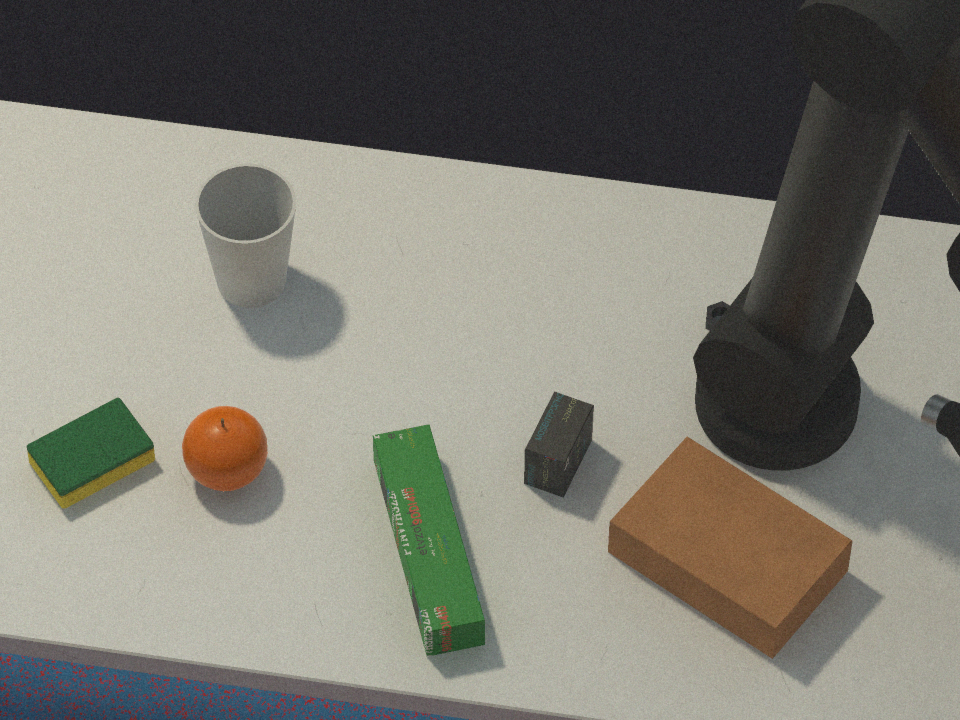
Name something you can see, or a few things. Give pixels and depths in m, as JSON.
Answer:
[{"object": "sponge", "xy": [91, 452], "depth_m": 3.359}]

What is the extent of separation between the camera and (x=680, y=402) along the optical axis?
342.4 cm

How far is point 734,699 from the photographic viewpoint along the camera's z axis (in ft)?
10.659

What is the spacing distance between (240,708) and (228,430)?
0.920 meters

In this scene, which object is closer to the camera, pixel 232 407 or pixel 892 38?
pixel 892 38

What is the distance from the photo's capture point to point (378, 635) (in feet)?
10.774

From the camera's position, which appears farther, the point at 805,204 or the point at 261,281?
the point at 261,281

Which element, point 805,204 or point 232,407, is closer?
point 805,204

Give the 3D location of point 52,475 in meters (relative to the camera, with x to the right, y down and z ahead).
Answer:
(-0.367, 0.099, 3.345)

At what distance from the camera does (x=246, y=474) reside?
10.928 feet

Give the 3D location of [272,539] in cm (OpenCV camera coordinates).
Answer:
(-17.8, 15.4, 333.9)

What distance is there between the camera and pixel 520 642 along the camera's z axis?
328.0cm

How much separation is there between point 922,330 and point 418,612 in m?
0.545

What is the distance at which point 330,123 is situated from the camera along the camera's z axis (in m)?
3.944

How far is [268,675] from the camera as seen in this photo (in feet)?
10.709

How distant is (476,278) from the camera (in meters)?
3.502

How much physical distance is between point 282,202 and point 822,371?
1.671 ft

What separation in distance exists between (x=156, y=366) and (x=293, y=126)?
57.6 centimetres
